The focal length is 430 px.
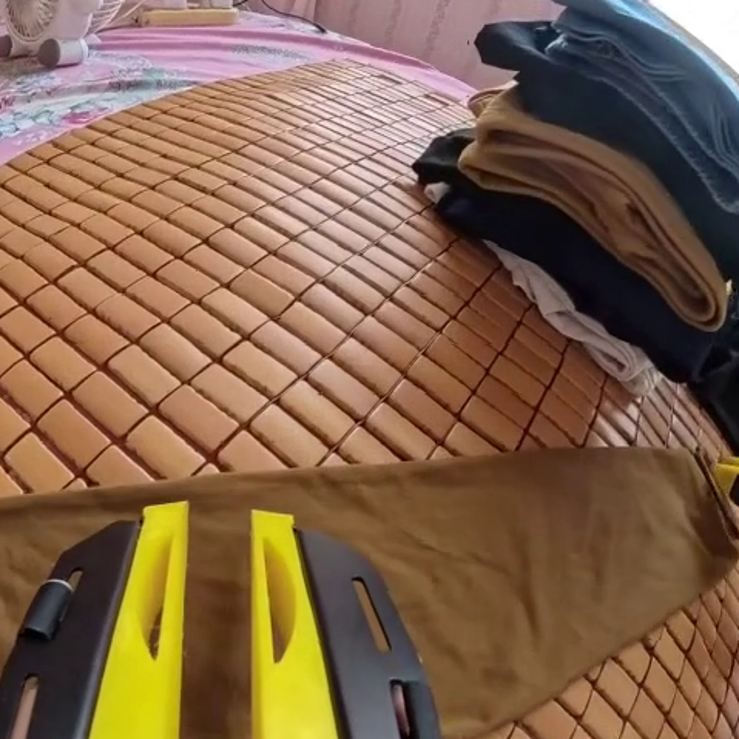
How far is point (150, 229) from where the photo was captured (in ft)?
0.888

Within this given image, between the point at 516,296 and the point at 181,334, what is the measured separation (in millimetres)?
243

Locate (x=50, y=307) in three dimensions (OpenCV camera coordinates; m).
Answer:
(-0.176, -0.048, 0.208)

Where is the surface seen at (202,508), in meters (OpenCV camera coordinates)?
(-0.069, 0.057, 0.167)

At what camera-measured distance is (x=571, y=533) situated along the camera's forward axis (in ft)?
0.739

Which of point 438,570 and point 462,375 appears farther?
point 462,375

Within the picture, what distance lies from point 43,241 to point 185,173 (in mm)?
128

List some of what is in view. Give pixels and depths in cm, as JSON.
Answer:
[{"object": "brown shirt", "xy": [500, 570], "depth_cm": 19.7}]

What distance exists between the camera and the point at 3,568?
120 millimetres

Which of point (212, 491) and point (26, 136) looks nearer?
point (212, 491)

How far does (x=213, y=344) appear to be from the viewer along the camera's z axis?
224 mm

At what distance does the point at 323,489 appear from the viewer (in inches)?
7.58

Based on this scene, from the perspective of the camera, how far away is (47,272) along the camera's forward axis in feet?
0.736

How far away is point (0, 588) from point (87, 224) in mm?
247

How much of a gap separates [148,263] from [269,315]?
0.085 metres

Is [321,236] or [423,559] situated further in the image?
[321,236]

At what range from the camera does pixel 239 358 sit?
22.3 centimetres

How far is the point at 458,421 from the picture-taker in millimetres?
243
